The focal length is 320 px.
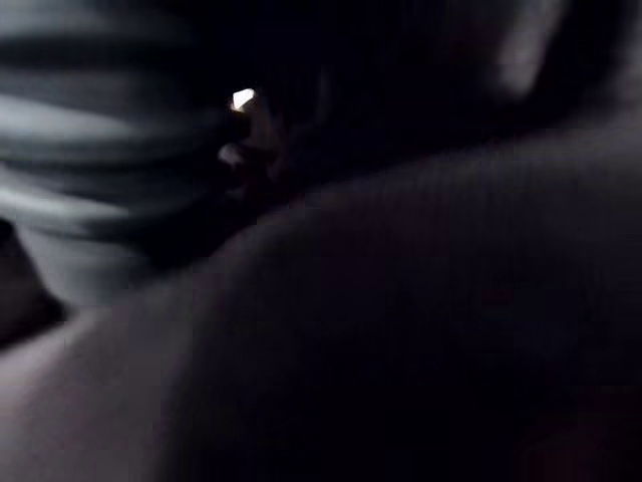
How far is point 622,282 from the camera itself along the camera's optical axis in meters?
0.040

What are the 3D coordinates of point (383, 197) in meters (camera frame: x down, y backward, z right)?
(-0.010, -0.055, 0.014)

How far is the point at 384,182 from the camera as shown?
57mm

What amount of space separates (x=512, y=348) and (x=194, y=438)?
4.3cm

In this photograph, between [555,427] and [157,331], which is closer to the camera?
[555,427]

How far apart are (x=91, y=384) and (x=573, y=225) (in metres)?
0.076

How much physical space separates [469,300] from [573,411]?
0.63 inches

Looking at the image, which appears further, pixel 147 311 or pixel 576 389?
pixel 147 311

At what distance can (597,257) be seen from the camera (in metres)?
0.042

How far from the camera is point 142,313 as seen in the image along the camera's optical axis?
60 mm

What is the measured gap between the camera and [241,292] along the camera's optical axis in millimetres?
55

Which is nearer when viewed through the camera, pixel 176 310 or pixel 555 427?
pixel 555 427

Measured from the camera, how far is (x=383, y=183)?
0.186 feet

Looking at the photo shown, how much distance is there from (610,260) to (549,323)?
1.2 cm

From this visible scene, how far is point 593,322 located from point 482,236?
17mm

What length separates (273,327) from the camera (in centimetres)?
5.0

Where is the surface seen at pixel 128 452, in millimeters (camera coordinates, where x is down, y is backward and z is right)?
(27, -43, -24)

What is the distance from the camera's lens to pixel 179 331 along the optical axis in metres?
0.055

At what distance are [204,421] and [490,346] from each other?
3.9 cm

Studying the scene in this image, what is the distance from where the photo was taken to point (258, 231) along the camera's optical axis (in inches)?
2.36

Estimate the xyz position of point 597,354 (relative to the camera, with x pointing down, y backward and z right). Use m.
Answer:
(0.012, -0.037, 0.035)
